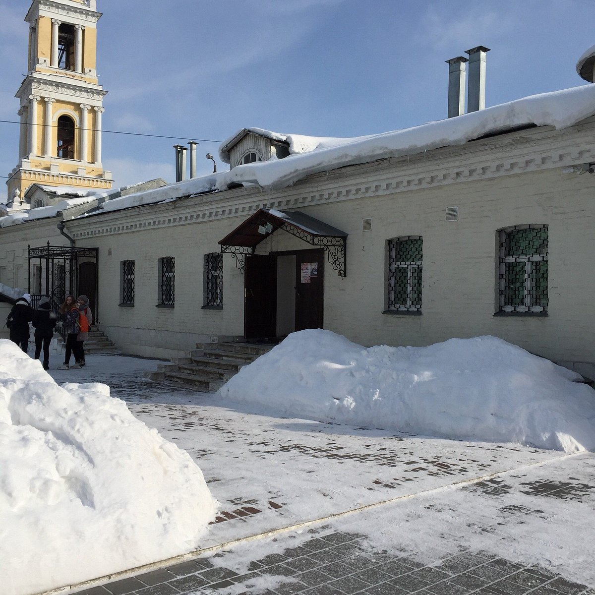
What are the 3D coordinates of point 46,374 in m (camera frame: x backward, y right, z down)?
(-5.81, -2.31, 0.71)

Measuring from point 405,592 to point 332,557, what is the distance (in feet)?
1.98

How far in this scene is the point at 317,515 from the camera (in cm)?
475

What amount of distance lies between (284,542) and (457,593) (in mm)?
1208

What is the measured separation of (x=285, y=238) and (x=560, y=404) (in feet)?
24.7

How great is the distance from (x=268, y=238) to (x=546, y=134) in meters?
6.70

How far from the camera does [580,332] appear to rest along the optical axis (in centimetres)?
889

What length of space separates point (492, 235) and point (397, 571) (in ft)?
23.5

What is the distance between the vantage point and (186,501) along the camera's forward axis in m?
4.45

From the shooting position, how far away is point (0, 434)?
13.3 ft

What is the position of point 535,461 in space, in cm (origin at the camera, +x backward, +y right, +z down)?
(-654, 247, 170)

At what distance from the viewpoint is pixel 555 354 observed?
9148 mm

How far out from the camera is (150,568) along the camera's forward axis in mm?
3830

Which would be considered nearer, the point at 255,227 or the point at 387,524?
the point at 387,524

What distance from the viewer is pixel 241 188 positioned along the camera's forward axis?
14562mm

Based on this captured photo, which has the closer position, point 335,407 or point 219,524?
point 219,524

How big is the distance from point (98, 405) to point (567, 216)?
23.3 ft

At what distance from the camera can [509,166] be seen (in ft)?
31.8

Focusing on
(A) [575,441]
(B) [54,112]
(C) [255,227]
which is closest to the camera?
(A) [575,441]

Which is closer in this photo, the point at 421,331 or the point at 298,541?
the point at 298,541

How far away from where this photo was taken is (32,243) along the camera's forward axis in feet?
77.4

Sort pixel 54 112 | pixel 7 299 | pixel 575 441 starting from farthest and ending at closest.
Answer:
pixel 54 112
pixel 7 299
pixel 575 441

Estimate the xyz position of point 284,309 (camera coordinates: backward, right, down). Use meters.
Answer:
(-14.45, -0.30, 0.28)
